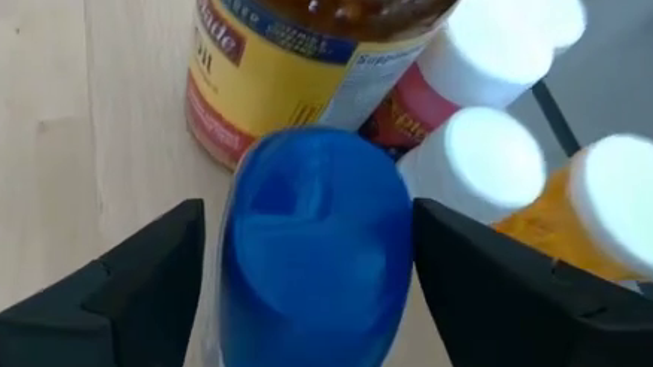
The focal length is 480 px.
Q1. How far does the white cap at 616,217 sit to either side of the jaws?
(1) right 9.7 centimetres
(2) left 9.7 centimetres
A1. (1)

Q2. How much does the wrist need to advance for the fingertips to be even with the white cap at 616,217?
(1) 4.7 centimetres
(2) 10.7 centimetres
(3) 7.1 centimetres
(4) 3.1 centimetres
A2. (4)

